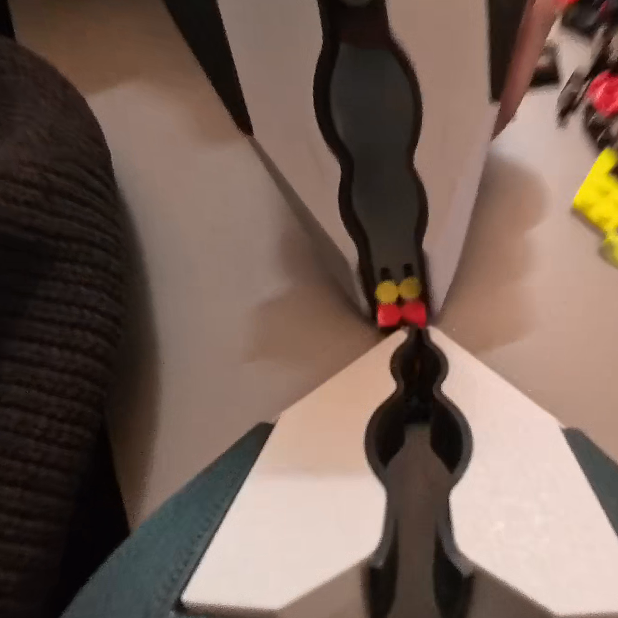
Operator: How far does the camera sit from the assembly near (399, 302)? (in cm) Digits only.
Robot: 17.1
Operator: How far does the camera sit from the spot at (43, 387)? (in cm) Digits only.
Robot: 15.6
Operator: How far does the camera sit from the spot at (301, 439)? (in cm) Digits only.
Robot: 9.1
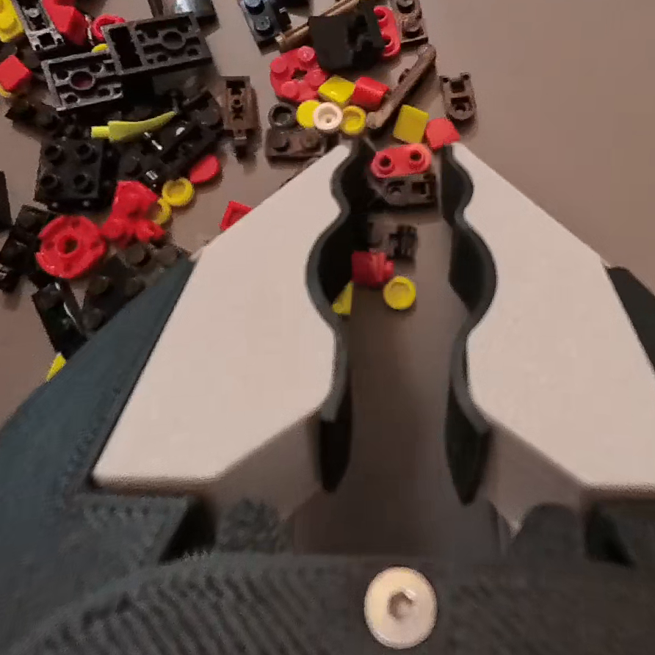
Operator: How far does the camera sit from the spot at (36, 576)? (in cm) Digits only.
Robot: 6.6
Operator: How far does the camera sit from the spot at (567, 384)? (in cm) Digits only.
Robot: 7.4
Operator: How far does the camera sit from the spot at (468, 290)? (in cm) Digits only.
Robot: 10.6
